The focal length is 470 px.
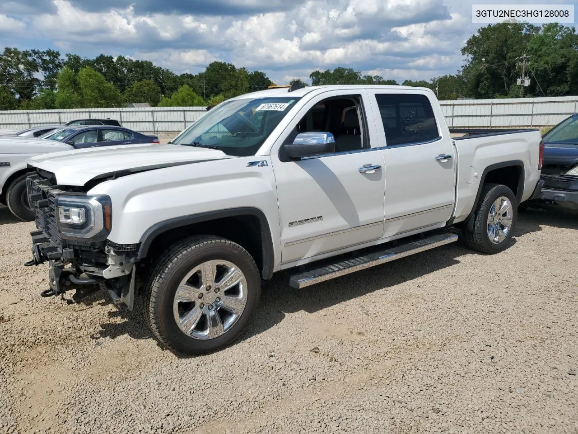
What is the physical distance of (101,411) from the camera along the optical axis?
2.97 m

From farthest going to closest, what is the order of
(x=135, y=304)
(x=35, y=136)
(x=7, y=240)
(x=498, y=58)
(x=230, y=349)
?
(x=498, y=58)
(x=35, y=136)
(x=7, y=240)
(x=135, y=304)
(x=230, y=349)

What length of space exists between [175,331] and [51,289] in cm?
107

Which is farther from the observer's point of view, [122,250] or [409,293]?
[409,293]

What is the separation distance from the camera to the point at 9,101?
62656 mm

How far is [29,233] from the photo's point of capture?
721cm

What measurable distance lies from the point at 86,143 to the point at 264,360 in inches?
436

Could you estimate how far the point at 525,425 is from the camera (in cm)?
279

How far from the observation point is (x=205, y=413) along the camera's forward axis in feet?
9.71

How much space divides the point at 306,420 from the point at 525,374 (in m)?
1.62

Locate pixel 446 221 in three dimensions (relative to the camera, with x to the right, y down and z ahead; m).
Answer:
(1.78, 0.05, 5.30)

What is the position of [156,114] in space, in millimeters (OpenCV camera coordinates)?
(-9992, -7745, 35406)

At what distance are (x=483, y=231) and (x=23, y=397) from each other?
16.3ft

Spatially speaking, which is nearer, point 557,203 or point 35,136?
point 557,203

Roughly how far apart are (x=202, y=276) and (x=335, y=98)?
2119 millimetres

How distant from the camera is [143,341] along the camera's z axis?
3812mm

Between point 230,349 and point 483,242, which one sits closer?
point 230,349

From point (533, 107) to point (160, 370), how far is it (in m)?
33.8

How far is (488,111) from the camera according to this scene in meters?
32.3

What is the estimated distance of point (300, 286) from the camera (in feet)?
12.8

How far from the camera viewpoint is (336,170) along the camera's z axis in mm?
4102

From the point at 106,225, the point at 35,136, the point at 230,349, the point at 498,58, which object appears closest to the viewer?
the point at 106,225

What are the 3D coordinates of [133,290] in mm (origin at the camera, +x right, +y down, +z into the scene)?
(-1098, 519, 3324)
